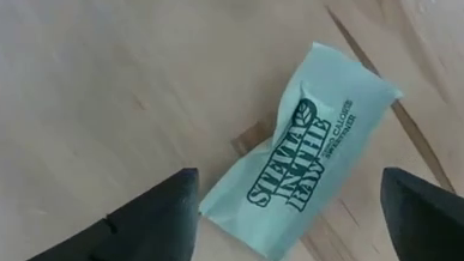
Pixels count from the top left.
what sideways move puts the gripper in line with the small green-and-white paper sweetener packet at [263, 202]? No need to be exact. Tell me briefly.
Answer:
Best guess: 1 cm to the left.
